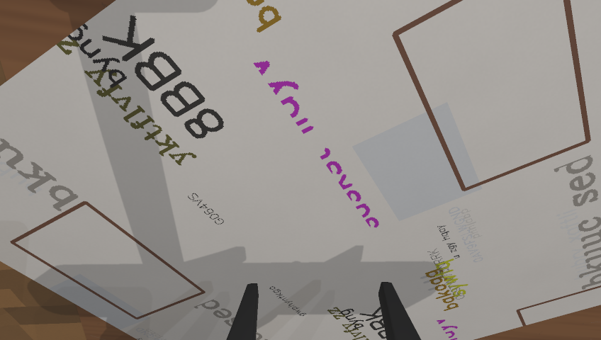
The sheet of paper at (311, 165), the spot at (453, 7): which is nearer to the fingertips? The sheet of paper is nearest.
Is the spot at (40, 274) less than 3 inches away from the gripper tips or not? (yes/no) no
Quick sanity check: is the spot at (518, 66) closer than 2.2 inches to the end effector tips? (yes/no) no
